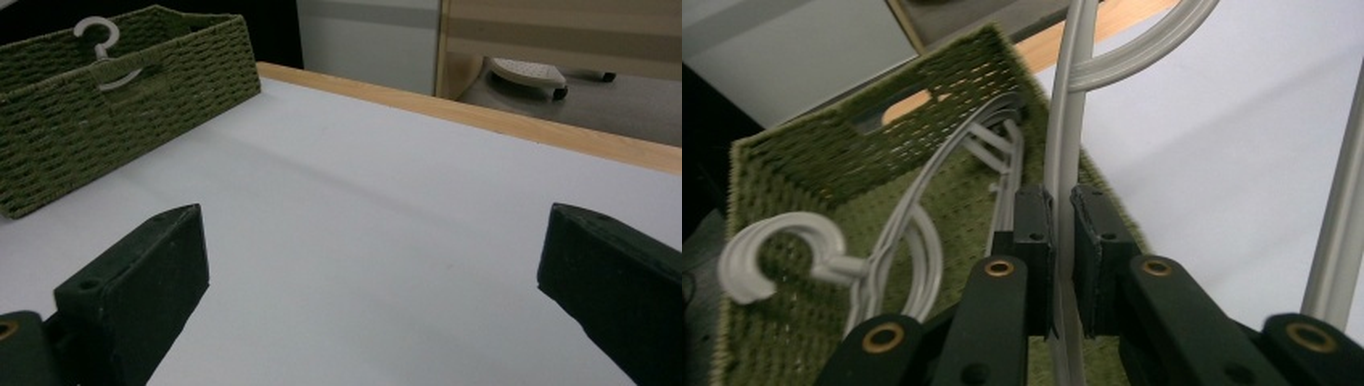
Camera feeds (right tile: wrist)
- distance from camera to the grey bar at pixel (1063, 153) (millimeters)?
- 104 millimeters
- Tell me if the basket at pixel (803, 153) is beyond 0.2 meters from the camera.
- yes
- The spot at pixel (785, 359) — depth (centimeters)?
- 24.5 centimeters
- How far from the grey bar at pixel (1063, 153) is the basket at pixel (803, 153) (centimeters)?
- 32.3 centimeters
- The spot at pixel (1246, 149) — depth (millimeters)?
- 325 millimeters
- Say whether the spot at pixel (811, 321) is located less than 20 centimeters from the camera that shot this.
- no
